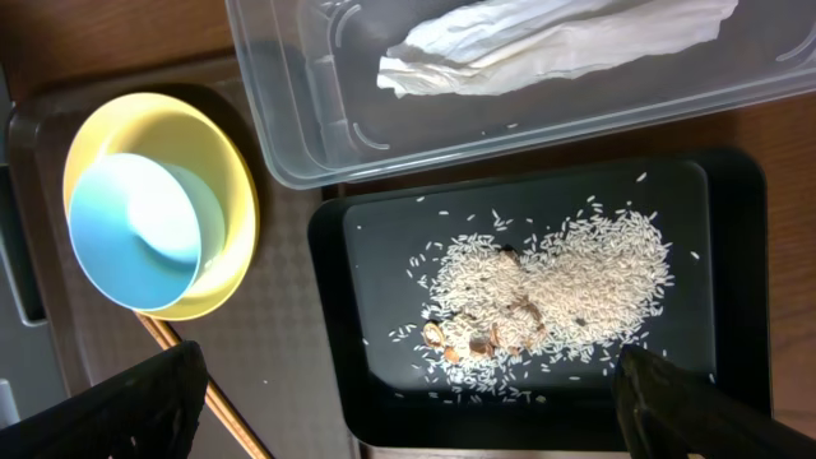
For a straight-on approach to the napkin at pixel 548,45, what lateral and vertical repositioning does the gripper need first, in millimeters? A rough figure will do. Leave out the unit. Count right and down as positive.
85, -68
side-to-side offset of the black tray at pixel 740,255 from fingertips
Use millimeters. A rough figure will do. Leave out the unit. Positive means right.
203
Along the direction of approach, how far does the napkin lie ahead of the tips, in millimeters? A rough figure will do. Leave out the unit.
197
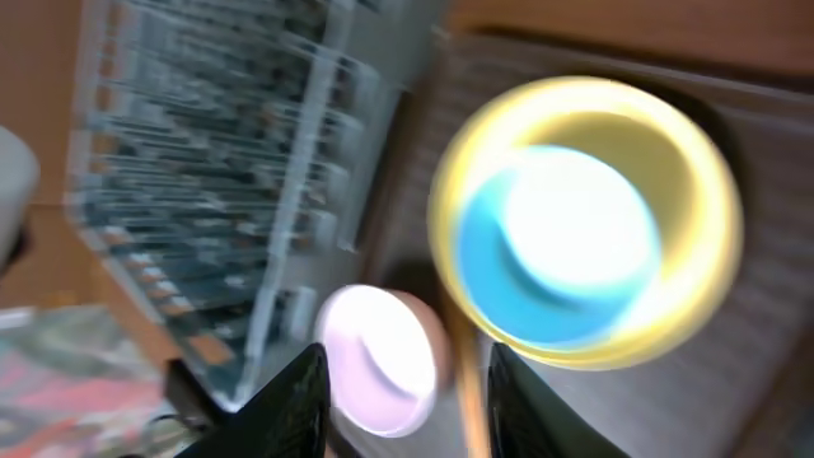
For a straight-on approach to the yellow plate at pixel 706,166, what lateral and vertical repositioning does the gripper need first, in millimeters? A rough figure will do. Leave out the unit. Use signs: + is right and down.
171, -6
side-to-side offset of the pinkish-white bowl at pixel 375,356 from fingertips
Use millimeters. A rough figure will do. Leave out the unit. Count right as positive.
-28
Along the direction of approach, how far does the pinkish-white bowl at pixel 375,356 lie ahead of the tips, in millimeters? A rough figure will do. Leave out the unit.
233
